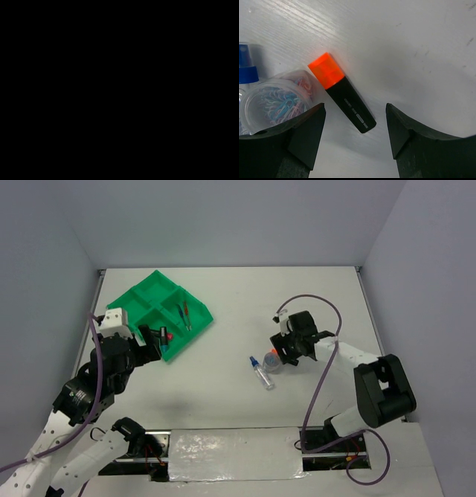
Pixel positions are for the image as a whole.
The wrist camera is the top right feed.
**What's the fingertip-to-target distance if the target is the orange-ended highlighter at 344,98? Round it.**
Around 0.02 m, I'd say.

